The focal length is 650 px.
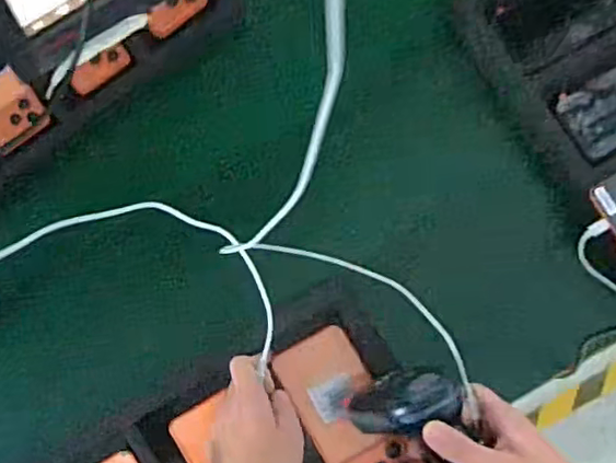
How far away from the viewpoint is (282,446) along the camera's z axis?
51.6cm

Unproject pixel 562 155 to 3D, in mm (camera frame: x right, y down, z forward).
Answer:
(265, -74, 825)

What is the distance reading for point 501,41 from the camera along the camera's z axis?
84.7 centimetres

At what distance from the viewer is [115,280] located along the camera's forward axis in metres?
0.611

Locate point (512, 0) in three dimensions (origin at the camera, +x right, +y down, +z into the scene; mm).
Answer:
(210, -248, 845)

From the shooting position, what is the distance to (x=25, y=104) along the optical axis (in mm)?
741

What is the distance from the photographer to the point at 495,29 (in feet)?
2.770

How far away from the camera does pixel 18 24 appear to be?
0.946 feet

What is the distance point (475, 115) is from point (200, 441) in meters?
0.523

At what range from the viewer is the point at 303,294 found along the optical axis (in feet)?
2.074

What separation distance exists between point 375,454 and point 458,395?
10.8cm

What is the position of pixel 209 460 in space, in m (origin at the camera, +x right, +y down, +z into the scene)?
(-0.083, 0.193, 0.521)

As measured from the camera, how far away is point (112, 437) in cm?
58.2

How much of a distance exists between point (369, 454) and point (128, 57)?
0.516m

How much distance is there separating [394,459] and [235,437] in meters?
0.173

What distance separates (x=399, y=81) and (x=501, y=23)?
11.8cm

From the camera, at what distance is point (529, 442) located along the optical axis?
1.676 ft
